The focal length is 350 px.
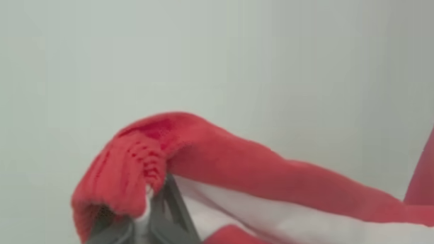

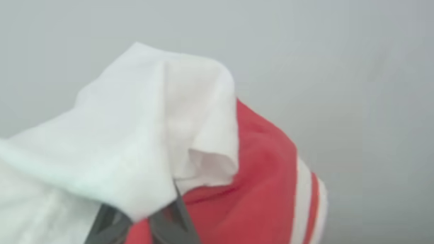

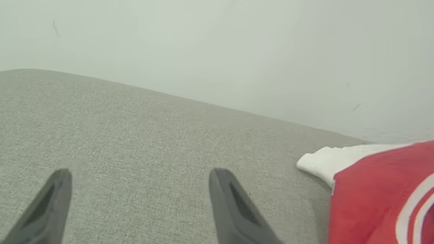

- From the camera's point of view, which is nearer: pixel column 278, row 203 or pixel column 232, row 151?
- Pixel column 278, row 203
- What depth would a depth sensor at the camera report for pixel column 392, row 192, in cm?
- 28.1 cm
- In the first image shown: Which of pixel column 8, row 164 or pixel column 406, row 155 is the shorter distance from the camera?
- Pixel column 8, row 164
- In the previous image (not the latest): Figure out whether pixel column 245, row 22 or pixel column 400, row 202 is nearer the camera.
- Pixel column 245, row 22
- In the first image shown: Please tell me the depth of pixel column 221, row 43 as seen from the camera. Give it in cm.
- 57.7 cm
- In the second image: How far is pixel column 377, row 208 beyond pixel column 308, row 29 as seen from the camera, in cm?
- 8.2 cm
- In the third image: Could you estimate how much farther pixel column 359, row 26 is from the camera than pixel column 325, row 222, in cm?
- 34.7 cm
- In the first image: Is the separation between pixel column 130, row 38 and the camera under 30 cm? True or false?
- False
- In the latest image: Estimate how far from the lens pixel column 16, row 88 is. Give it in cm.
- 40.5 cm
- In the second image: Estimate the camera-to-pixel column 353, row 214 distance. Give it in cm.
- 47.8 cm
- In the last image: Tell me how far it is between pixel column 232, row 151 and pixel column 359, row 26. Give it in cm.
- 39.4 cm
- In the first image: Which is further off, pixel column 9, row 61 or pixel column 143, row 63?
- Pixel column 143, row 63
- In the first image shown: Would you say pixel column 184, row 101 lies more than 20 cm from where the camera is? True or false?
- True
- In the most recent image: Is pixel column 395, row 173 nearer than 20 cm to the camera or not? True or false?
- False
